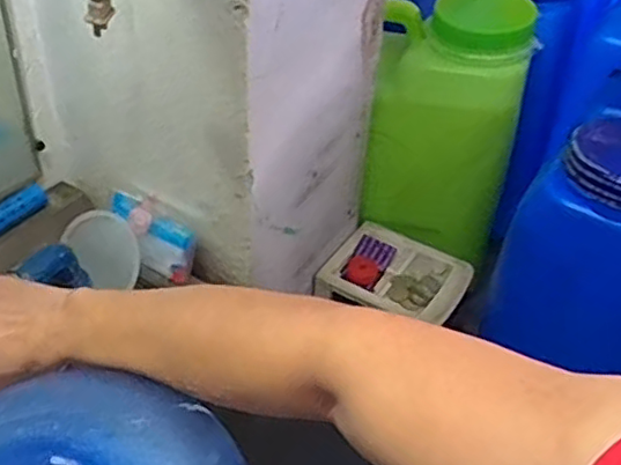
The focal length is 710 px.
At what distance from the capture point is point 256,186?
0.670 meters

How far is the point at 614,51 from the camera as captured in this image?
3.103 feet

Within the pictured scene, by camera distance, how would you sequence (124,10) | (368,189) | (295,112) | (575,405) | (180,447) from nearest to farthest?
(575,405)
(180,447)
(124,10)
(295,112)
(368,189)

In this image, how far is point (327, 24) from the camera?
26.68 inches

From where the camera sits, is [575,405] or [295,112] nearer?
[575,405]

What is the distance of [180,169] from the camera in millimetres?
705

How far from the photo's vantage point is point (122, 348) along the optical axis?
452mm

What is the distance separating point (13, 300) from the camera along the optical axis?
1.665ft

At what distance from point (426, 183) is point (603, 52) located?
29.1 cm

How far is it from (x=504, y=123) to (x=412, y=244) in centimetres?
19.3

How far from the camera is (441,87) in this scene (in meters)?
0.850

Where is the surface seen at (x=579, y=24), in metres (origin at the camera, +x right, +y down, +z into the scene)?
(0.354, -0.274, 0.949)

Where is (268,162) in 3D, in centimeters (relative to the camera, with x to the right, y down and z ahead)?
(-3.9, -6.6, 66.4)

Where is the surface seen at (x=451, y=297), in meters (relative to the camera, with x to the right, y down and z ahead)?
(0.172, 0.080, 0.877)

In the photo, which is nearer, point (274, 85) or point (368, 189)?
point (274, 85)

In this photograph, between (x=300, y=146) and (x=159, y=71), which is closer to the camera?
(x=159, y=71)

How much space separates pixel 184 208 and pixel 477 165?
388mm

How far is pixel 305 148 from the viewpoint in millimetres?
737

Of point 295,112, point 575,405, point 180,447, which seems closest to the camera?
point 575,405

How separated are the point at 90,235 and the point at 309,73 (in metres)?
0.286

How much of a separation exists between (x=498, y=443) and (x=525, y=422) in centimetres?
1.5

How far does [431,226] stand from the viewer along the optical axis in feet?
3.135

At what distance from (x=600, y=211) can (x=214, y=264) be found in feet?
1.248
